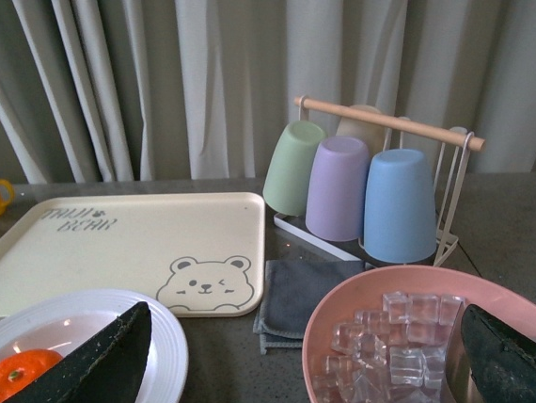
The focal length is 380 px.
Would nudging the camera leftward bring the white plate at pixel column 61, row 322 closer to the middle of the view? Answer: Yes
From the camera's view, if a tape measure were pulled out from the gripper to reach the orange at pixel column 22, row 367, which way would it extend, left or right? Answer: Left
